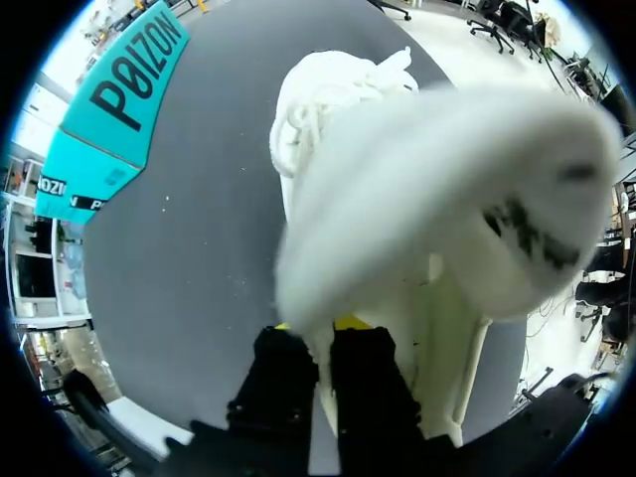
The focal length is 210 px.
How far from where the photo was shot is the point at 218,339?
160 millimetres

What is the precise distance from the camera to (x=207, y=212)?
17.4 centimetres

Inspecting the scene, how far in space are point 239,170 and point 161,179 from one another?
0.12 meters

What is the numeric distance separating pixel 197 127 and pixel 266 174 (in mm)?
124

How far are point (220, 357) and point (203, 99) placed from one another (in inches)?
11.74

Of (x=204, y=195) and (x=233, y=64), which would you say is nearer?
(x=204, y=195)

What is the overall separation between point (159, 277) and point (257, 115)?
0.20m

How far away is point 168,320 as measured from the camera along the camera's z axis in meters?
0.17

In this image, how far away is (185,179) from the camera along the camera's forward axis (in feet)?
0.60

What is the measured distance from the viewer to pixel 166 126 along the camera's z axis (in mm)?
200

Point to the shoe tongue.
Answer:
(436, 189)

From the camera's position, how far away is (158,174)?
0.622 feet

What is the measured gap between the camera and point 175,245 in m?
0.17

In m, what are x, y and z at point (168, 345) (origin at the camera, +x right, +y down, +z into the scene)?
(-0.176, 0.127, 0.165)

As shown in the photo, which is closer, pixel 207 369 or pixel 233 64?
pixel 207 369

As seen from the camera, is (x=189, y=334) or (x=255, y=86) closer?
(x=189, y=334)

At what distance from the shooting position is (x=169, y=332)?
0.547 feet

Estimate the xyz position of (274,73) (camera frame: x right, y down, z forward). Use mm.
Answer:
(-56, -189, 188)
